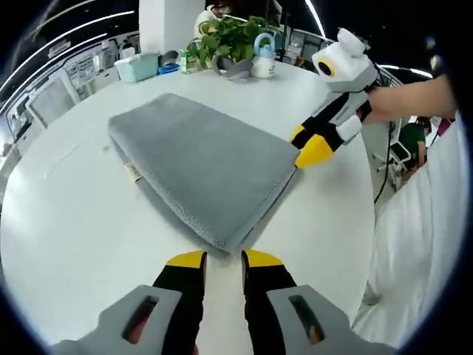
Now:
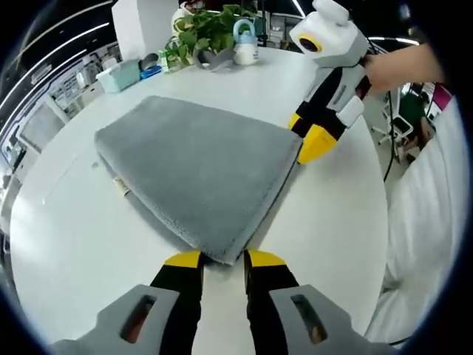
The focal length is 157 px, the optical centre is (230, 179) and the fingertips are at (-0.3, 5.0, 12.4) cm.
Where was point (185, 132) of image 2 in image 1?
[198, 133]
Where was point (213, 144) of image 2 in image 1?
[225, 147]
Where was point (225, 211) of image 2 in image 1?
[231, 206]
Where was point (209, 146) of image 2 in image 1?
[221, 148]
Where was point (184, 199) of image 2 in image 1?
[195, 191]
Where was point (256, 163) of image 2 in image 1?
[260, 170]
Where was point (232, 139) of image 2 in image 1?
[242, 145]
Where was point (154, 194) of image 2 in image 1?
[167, 184]
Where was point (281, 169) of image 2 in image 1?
[281, 178]
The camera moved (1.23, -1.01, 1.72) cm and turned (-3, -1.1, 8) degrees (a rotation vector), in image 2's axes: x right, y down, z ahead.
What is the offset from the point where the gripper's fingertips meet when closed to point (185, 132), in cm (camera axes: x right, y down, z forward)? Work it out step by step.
Same point in image 1: (198, 133)
Lens distortion: small
Without the rotation = (198, 133) rotated by (3, 1.1, -8) degrees = (194, 129)
Shift in x = 194 - 185 = 9 px, too small to triangulate
Depth by eye: about 19.9 cm
Right of the camera: about -6.0 cm
Down from the camera: about -6.3 cm
Offset = (right, down, depth) - fingertips = (-6.0, -6.3, 19.9) - (-0.3, 5.0, 12.4) = (-5.7, -11.3, 7.5) cm
Between the fingers? no
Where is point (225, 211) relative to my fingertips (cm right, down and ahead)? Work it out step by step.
Same point in image 1: (231, 206)
Lens distortion: small
Without the rotation = (231, 206) rotated by (3, 1.1, -8) degrees = (237, 197)
Shift in y = 197 - 211 = -14 px
Pixels from centre = 197 - 179 = 18 px
Depth = (focal length * move down - pixels from centre * move ahead) / shift = (157 * (-1.01) - 18 * 1.72) / (-14) = (-158.57 - 30.96) / (-14) = -189.53 / (-14) = 13.5 cm
Right of the camera = (x - centre x) * depth / focal length = (225 - 230) * 13.5 / 157 = -0.4 cm
Down from the camera = (y - centre y) * depth / focal length = (211 - 179) * 13.5 / 157 = 2.8 cm
Offset = (right, down, depth) - fingertips = (-0.4, 2.8, 13.5) - (-0.3, 5.0, 12.4) = (-0.1, -2.2, 1.1) cm
Between the fingers? no
